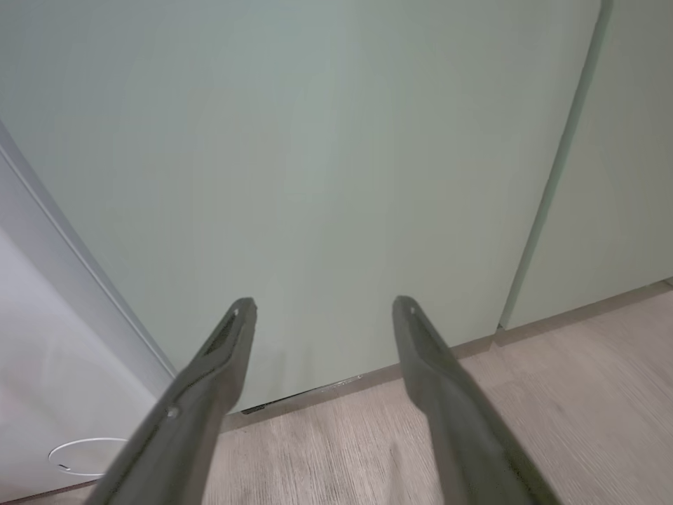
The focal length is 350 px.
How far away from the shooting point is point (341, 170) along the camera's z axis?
281 mm

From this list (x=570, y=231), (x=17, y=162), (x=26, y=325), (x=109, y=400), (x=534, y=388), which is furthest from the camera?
(x=534, y=388)

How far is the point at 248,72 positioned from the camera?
0.731ft

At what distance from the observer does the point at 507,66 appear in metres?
0.274

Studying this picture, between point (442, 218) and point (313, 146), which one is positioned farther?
point (442, 218)

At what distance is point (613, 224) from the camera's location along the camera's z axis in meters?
0.430

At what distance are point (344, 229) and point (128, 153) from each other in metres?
0.177

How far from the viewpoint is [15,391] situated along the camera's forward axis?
0.298 metres

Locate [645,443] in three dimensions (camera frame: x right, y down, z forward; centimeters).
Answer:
(42.2, 25.9, 44.5)

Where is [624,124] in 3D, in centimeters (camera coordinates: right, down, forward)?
(27.7, -12.3, 34.2)

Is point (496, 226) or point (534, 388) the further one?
point (534, 388)

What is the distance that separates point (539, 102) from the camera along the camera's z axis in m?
0.300

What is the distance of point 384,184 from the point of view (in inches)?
11.87

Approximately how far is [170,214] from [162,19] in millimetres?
124

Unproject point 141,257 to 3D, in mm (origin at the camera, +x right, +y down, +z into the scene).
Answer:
(-158, 4, 272)

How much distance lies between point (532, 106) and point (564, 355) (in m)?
0.453

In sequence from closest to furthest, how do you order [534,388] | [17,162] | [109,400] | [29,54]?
[29,54] < [17,162] < [109,400] < [534,388]

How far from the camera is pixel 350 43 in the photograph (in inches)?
9.11

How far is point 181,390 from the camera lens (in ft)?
0.234

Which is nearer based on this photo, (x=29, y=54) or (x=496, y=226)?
(x=29, y=54)

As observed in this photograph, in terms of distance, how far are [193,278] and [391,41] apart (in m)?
0.238

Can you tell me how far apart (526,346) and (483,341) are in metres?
0.070

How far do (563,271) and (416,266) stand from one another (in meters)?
0.232
